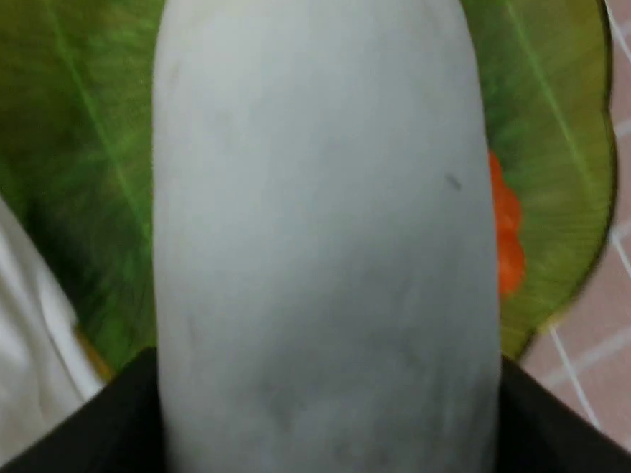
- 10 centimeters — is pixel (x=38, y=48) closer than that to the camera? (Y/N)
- N
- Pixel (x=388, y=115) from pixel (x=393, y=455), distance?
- 4.2 centimeters
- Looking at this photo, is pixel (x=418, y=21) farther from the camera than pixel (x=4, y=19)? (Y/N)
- N
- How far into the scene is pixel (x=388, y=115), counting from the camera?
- 7.8 centimeters
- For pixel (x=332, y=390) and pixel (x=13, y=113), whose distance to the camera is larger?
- pixel (x=13, y=113)
